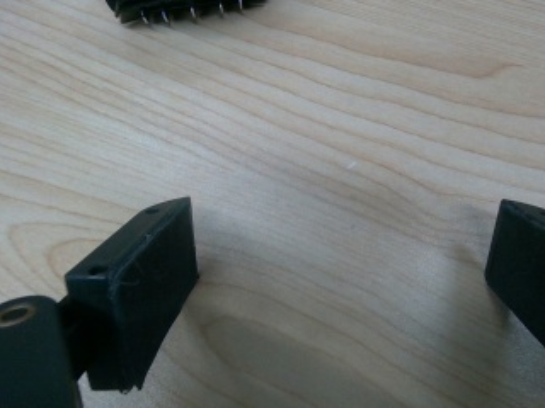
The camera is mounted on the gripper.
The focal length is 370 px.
What depth would a depth sensor at the camera report for the spot at (217, 21)? In cm, please. Round it. Roughly 15 cm.
Would you say the spot at (285, 238) or the spot at (138, 106) is farther from the camera? The spot at (138, 106).
I want the one farther from the camera, the spot at (302, 130) or the spot at (481, 281). The spot at (302, 130).
From this vantage point, how far off is the spot at (487, 254)? In cm, please. Round it. Roughly 10 cm.
What's the range from the camera to the spot at (65, 260)? In cm, please. Round it. Roughly 11 cm.
